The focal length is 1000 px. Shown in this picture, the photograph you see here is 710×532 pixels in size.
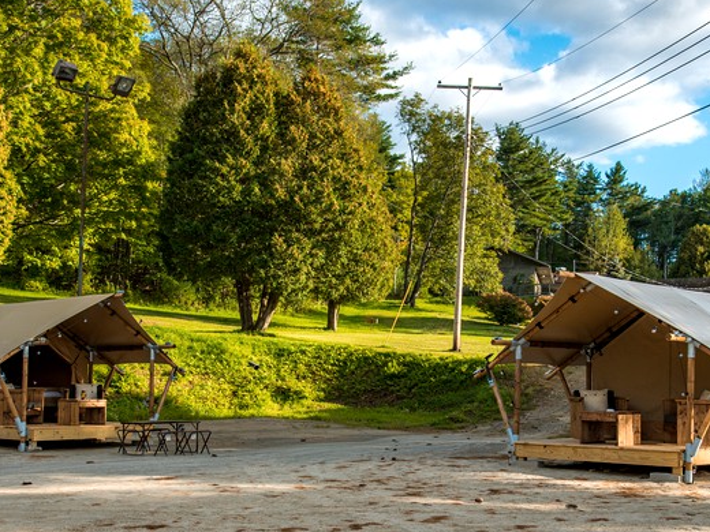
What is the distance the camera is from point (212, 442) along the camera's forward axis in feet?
69.4

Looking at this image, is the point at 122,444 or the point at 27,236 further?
the point at 27,236

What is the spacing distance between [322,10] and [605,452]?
118 feet

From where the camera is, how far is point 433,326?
155 ft

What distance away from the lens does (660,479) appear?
14.9 m

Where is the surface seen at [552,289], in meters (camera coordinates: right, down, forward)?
(12.98, 1.57, 65.80)

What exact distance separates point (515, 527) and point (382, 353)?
73.4 feet

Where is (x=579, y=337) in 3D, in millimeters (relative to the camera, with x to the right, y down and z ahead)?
(4296, 1371, 19131)

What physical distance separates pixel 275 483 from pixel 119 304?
325 inches

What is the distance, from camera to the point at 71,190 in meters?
34.1

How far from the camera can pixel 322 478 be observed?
47.0 feet

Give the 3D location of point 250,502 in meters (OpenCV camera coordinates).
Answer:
(-1.21, 2.73, 11.52)

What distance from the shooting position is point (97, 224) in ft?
114

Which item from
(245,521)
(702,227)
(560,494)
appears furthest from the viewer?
(702,227)

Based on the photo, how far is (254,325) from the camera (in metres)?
35.7

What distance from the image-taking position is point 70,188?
34.0 m

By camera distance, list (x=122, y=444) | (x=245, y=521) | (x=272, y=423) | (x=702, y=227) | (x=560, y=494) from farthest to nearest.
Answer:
(x=702, y=227)
(x=272, y=423)
(x=122, y=444)
(x=560, y=494)
(x=245, y=521)

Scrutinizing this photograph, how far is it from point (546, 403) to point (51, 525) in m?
20.2

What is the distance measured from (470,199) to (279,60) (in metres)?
13.5

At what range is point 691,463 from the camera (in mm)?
14786

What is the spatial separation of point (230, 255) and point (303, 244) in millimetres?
2644

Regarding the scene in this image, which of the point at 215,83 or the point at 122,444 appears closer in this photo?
the point at 122,444

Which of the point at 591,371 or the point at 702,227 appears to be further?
the point at 702,227
